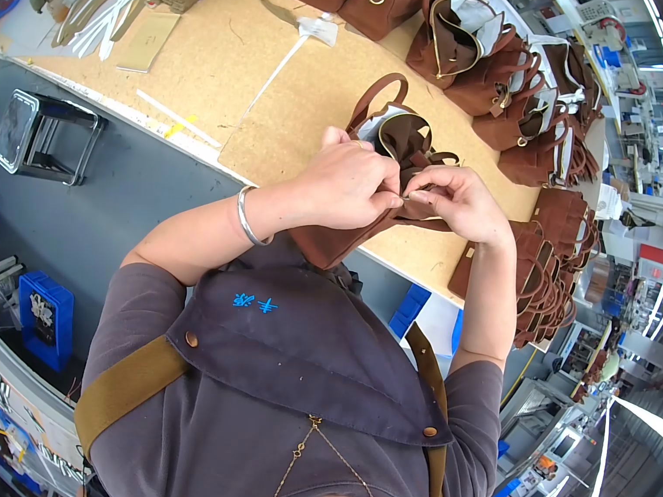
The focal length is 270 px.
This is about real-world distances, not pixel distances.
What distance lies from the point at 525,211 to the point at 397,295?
0.937 meters

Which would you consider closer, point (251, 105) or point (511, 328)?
point (511, 328)

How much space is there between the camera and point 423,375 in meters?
0.276

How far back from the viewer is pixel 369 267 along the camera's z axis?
147.7 centimetres

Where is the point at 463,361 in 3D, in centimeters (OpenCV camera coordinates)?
(17.3, 14.9, 29.9)

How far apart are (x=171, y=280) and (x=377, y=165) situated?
22.2 centimetres

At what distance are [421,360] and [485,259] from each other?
144 mm

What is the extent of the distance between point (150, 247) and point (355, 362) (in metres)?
0.223

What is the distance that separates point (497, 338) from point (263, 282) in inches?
11.24

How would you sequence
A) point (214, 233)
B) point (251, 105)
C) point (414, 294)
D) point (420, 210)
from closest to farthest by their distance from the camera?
1. point (214, 233)
2. point (420, 210)
3. point (251, 105)
4. point (414, 294)

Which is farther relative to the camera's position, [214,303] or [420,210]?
[420,210]

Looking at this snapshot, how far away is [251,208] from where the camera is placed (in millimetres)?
220

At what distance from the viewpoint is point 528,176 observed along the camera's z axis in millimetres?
583

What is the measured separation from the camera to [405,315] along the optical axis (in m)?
1.436

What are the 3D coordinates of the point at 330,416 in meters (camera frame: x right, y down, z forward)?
(-0.001, 0.115, 0.159)

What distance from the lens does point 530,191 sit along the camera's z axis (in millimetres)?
749

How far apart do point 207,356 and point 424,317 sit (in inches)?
50.60

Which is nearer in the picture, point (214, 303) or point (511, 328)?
point (214, 303)

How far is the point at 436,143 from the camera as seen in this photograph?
595 millimetres

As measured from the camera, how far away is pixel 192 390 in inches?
5.51

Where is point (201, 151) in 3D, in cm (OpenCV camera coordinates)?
(-24.3, -18.1, 43.7)

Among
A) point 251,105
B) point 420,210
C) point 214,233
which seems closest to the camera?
point 214,233

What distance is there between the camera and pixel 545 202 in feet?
2.337
